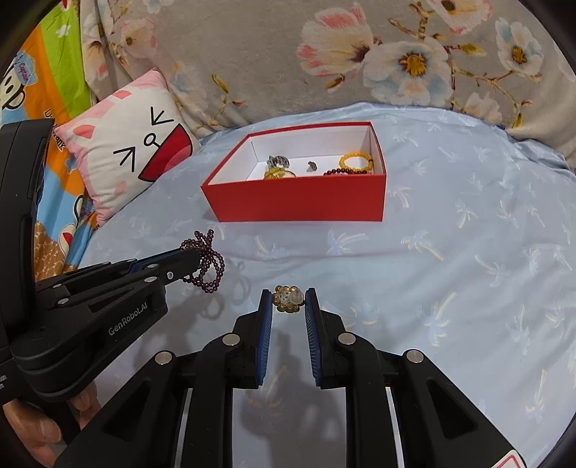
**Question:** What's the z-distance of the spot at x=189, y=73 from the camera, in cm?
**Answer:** 44.7 cm

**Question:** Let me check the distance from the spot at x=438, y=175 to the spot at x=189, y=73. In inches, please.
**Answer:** 25.7 in

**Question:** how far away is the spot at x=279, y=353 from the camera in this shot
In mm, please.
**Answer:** 175 mm

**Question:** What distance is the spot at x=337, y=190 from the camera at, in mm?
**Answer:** 235 mm

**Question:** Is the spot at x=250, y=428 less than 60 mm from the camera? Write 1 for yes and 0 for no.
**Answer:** 0

